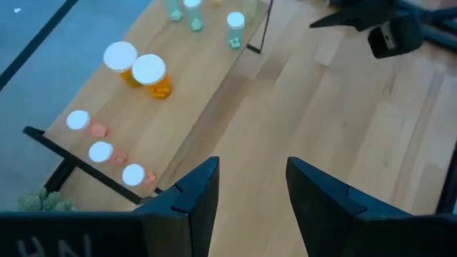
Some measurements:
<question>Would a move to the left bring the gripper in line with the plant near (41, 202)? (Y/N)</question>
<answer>Y</answer>
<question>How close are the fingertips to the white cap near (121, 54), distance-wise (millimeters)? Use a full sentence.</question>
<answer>From the end effector fingertips to the white cap near (121, 54) it is 299mm.</answer>
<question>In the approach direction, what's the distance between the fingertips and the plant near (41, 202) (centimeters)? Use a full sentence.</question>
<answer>The approach-axis offset between the TCP and the plant near (41, 202) is 20.9cm.</answer>
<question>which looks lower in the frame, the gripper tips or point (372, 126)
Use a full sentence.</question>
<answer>In the frame, the gripper tips appear lower than point (372, 126).</answer>
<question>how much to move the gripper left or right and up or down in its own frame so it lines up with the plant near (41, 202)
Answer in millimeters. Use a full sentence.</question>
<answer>To line the gripper up with the plant near (41, 202) in its own frame, it should move 315mm left and 178mm down.</answer>
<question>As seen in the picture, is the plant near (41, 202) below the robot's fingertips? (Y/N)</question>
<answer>Y.</answer>
